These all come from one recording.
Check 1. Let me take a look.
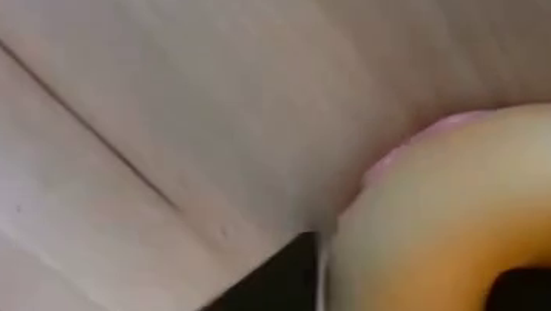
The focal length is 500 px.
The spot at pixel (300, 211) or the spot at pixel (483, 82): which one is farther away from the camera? the spot at pixel (300, 211)
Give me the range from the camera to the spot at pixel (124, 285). 12.6 cm
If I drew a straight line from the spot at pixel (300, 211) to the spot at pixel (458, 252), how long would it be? 3.8 cm
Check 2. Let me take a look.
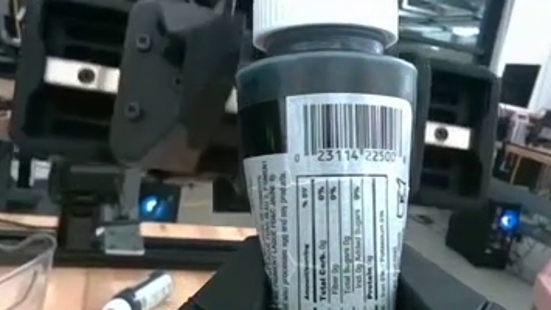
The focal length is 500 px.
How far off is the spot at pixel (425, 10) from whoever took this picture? 539.1 cm
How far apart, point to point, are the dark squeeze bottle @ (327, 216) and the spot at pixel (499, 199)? 364.5 cm
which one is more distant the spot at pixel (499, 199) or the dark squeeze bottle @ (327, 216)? the spot at pixel (499, 199)
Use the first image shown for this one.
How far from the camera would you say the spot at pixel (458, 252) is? 7.7 cm
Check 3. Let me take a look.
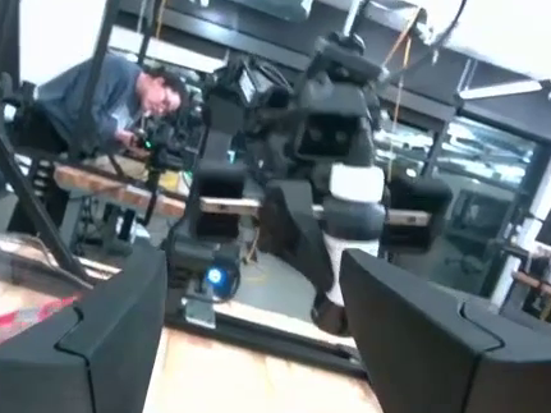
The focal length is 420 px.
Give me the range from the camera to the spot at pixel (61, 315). 6.6 cm
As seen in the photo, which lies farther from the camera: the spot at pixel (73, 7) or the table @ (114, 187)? the spot at pixel (73, 7)
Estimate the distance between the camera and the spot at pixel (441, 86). 501.9 cm
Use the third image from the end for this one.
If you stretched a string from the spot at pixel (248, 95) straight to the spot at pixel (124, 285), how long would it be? 6.1 cm
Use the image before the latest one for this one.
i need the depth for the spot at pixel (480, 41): 539.5 cm
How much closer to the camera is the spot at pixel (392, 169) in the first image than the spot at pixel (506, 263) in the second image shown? 334.7 cm
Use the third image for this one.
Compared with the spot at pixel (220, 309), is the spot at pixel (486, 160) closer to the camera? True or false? false
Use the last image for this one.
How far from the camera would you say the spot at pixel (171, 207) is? 161.0 cm
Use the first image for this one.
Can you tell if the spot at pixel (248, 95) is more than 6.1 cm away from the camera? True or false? true
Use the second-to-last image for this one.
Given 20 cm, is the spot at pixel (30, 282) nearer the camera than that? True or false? false
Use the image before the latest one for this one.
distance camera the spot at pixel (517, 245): 349.1 cm
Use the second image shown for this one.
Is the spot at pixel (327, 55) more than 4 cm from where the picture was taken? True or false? true
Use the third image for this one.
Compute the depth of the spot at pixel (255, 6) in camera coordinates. 422.0 cm
